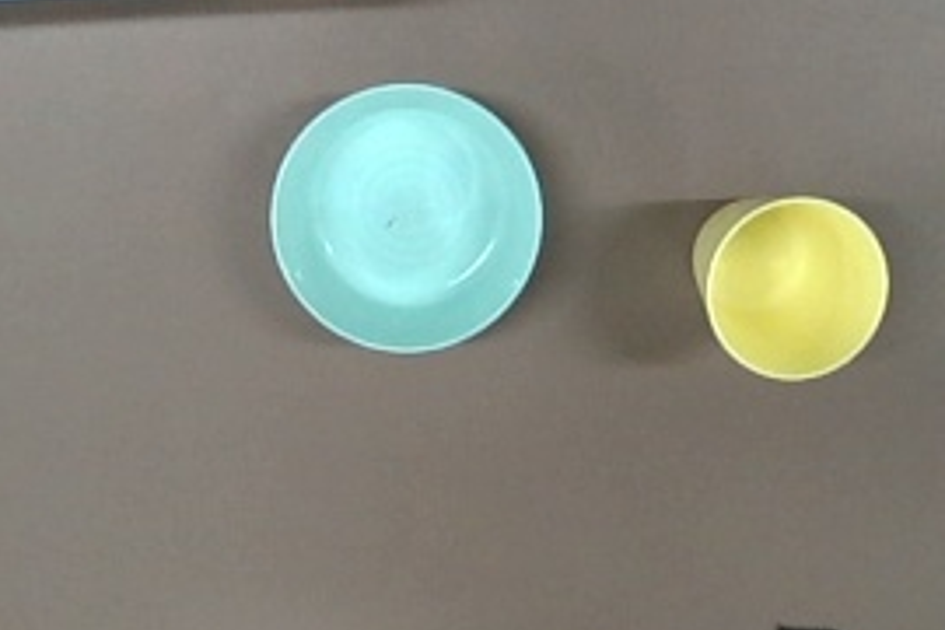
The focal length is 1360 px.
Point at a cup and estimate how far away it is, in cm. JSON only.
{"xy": [789, 271], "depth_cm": 60.0}
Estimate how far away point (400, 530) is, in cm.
66.0
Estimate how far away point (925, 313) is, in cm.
65.0
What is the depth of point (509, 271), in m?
0.62
